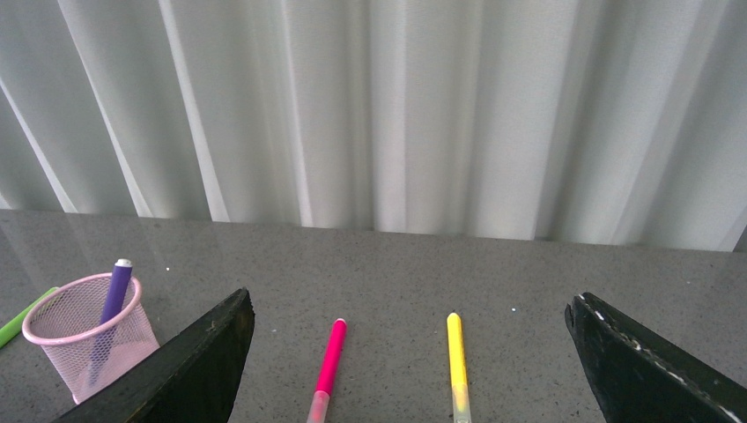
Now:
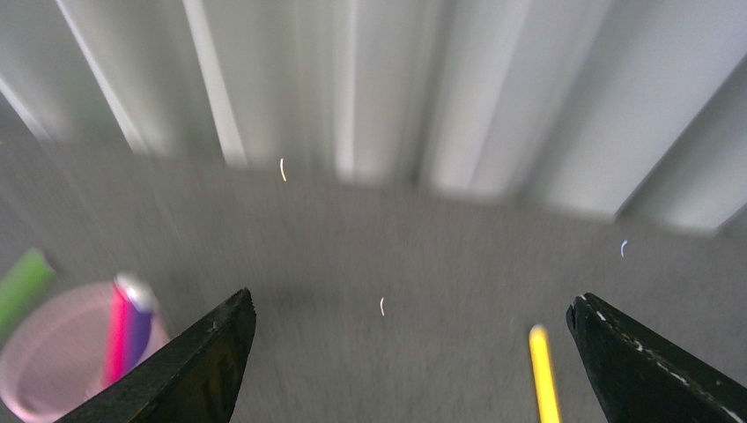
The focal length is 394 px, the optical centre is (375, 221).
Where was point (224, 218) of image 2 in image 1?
[207, 257]
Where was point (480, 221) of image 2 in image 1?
[411, 247]
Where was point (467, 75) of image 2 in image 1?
[385, 139]
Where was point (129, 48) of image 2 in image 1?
[150, 146]
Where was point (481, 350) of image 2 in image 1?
[398, 327]
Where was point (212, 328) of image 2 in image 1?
on the gripper
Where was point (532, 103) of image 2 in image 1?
[428, 149]
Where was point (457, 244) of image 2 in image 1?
[389, 262]
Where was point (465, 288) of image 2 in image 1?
[392, 289]
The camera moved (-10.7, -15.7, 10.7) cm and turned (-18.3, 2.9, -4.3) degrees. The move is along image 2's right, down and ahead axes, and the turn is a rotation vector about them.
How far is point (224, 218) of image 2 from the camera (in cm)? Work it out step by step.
Match in image 1: (207, 257)
Lens distortion: small
With the camera's turn undone = (207, 257) rotated by (18.3, -2.9, 4.3) degrees = (180, 114)
Parallax in y = 114 - 218 = -104 px
Pixels from centre = 114 - 221 = -107 px
Depth = (focal length × move down - pixels from centre × move ahead) / parallax = (394 × (-15.7) - (-107) × 10.7) / (-104) = (-6185.8 - (-1144.9)) / (-104) = -5040.9 / (-104) = 48.5 cm
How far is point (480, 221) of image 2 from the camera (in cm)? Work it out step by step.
Match in image 1: (411, 247)
Lens distortion: small
With the camera's turn undone = (411, 247) rotated by (18.3, -2.9, 4.3) degrees = (394, 121)
Parallax in y = 121 - 221 = -100 px
Pixels from centre = 121 - 221 = -100 px
Depth = (focal length × move down - pixels from centre × move ahead) / parallax = (394 × (-15.7) - (-100) × 10.7) / (-100) = (-6185.8 - (-1070)) / (-100) = -5115.8 / (-100) = 51.2 cm
